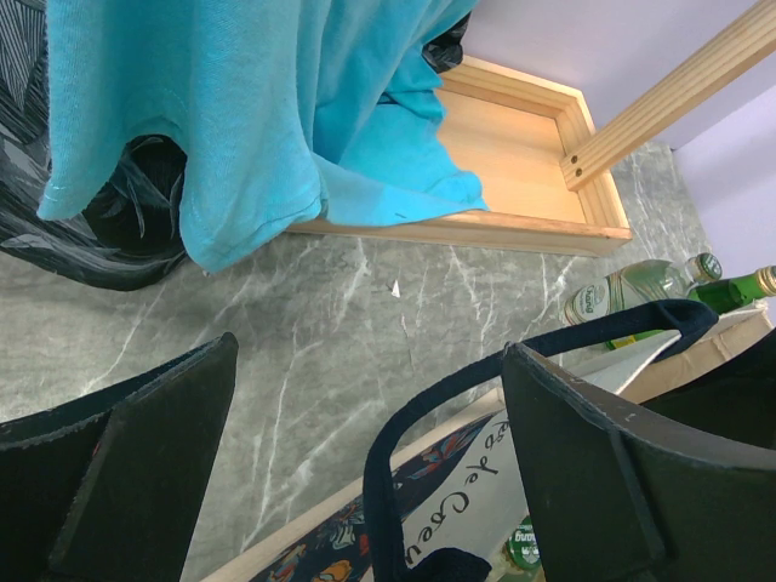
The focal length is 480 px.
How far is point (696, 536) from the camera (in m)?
0.058
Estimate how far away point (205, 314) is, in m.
0.384
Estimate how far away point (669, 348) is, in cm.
22.3
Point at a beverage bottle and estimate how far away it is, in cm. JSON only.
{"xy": [652, 279], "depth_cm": 45.6}
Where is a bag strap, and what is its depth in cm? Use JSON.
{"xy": [449, 564], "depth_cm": 13.8}
